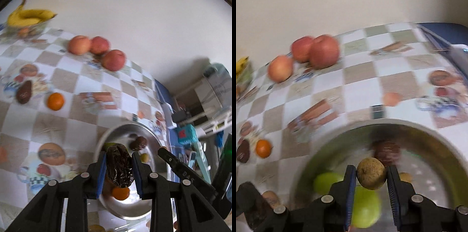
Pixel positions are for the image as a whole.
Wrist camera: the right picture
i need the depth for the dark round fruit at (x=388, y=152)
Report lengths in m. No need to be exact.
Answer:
0.18 metres
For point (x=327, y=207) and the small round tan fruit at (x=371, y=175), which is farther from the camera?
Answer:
The small round tan fruit at (x=371, y=175)
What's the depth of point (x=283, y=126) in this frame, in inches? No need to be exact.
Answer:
11 inches
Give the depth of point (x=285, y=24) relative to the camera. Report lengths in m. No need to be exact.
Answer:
0.39 metres
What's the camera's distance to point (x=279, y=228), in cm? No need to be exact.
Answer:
5 centimetres
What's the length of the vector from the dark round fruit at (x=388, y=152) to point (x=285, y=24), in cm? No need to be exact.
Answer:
47 centimetres
